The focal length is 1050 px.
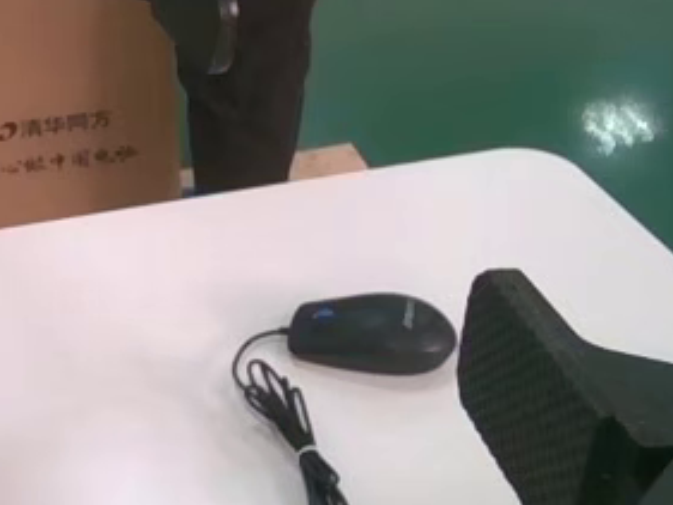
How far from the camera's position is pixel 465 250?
2.275ft

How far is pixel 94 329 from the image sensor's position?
59.0 centimetres

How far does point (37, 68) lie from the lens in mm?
1035

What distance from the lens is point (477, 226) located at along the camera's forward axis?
0.718 metres

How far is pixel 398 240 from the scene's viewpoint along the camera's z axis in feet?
2.287

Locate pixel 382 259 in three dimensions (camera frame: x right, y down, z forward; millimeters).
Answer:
(24, 4, 675)

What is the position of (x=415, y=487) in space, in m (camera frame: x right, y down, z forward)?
(0.034, 0.112, 0.522)

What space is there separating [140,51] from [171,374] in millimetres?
584

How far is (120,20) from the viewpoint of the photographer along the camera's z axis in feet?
3.415

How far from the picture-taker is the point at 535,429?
137 millimetres

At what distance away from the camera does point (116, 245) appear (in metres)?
0.660

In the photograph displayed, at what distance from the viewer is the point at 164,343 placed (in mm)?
587

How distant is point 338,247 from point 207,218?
0.291 feet

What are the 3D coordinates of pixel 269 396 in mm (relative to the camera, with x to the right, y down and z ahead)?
(-37, 75, 554)
